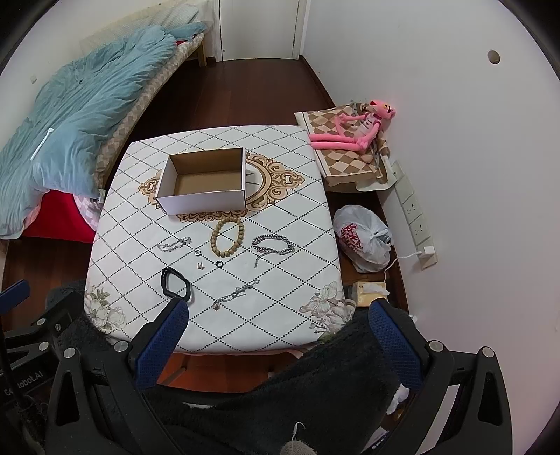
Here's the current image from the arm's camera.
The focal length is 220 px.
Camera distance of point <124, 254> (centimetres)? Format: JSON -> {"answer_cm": 38.0}
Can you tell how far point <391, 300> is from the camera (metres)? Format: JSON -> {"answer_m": 0.776}
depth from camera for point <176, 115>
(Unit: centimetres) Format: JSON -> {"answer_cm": 124.9}
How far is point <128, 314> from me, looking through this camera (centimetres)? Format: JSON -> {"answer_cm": 33.1}
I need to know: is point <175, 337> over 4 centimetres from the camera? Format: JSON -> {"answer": true}
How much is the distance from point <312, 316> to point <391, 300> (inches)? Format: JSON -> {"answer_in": 23.3}
